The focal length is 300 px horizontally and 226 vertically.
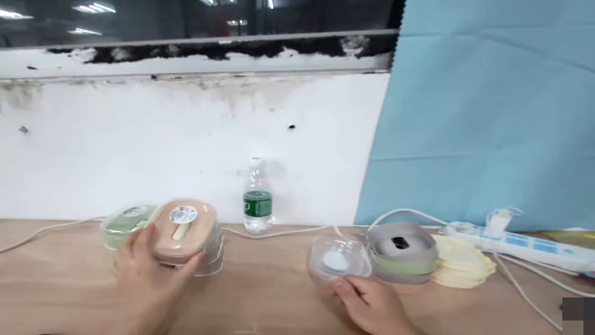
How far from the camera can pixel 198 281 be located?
49.5cm

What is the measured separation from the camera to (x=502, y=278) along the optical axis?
0.562 meters

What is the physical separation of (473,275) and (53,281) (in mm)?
731

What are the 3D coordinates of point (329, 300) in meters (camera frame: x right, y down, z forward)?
(0.052, 0.279, 0.460)

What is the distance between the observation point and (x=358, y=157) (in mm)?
674

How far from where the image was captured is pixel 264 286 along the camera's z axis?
0.488 metres

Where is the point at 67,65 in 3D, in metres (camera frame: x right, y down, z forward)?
(-0.453, -0.267, 0.583)

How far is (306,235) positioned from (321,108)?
334mm

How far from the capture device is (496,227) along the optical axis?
0.676m

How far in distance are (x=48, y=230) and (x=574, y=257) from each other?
1.088m

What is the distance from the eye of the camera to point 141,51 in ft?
1.921

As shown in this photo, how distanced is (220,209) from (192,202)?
0.239 meters

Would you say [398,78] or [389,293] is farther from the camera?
[398,78]

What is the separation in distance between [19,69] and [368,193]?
80.4cm

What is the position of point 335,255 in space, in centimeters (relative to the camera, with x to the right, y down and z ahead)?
(6.7, 20.7, 53.6)

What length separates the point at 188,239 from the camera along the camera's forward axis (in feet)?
1.362

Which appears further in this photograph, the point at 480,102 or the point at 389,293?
the point at 480,102

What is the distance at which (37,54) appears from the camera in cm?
57.5

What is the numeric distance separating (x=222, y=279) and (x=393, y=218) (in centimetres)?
43.4

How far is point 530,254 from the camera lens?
2.091 ft
